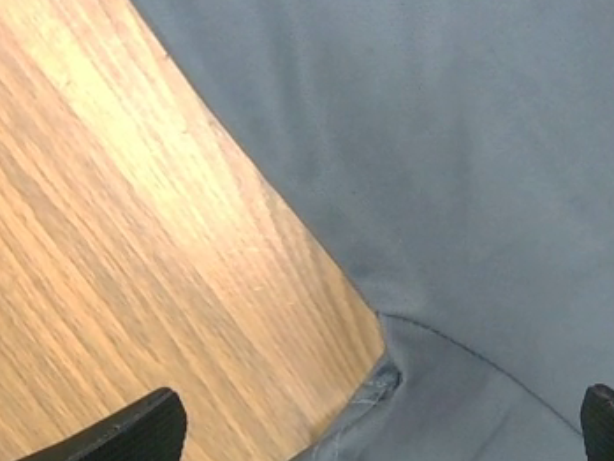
Query: Where is the dark grey t-shirt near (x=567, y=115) left-right relative to the gripper fingers, and how far in centimeters? Round it. Just the number. Positive means right.
Result: +6
Query: Work out how far the dark grey t-shirt is from the camera's viewpoint. Use centimeters. Round it. Just the number.
Result: 21
